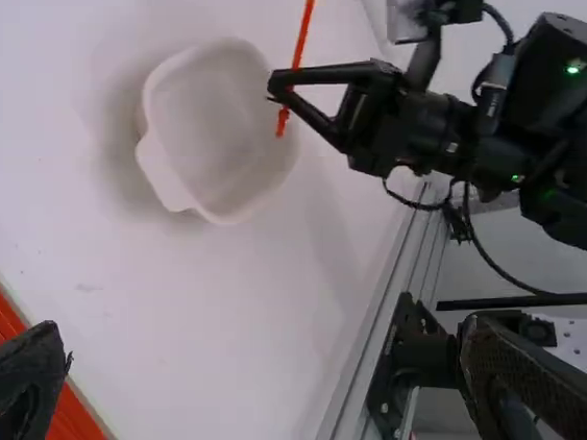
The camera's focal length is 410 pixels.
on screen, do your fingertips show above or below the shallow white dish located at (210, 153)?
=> below
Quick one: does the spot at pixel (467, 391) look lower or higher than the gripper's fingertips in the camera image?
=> lower
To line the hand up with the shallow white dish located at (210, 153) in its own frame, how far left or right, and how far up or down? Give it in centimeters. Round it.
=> 5 to the left, 6 down
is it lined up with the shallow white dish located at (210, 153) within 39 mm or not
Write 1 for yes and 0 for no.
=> 0
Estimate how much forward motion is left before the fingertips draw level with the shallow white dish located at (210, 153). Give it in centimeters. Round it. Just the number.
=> 30
